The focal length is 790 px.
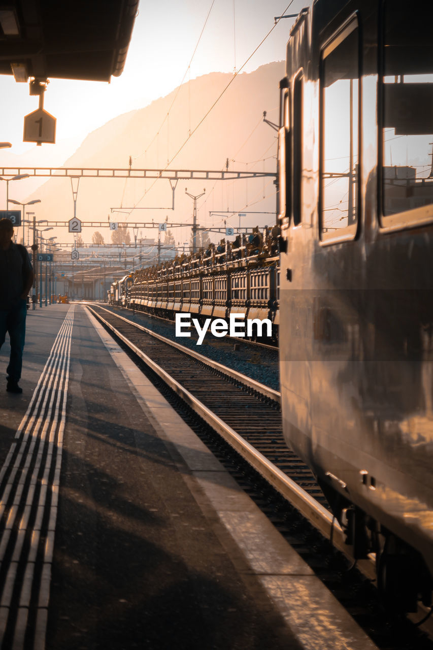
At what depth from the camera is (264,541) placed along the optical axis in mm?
4180

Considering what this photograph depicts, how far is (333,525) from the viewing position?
4.08m

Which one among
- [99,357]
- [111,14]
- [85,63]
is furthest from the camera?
[99,357]

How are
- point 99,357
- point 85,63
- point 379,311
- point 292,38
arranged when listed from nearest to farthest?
point 379,311
point 292,38
point 85,63
point 99,357

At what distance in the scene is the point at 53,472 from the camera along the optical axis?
5.53 m

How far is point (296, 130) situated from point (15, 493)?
2769mm

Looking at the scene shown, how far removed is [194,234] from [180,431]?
3904 cm

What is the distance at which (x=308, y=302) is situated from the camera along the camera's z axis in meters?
4.03

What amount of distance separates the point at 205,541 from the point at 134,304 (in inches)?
2452

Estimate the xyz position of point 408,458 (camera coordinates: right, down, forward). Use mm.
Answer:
(621, 430, 2564)

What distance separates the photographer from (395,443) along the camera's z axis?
8.80ft

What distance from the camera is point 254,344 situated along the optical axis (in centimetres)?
2045

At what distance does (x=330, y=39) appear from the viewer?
3.68 metres

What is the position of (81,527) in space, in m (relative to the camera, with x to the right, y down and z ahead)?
(-0.73, 1.10, 4.32)

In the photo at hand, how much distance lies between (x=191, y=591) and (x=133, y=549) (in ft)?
2.07

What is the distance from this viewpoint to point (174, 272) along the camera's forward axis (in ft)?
125

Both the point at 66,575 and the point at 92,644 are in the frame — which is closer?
the point at 92,644

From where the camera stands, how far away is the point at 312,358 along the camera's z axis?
3.91 m

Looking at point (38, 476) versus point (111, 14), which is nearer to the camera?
point (38, 476)

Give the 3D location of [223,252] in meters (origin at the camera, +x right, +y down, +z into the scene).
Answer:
(0.22, -2.39, 26.19)

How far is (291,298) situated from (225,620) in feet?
6.30

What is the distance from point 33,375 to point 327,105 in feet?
28.9
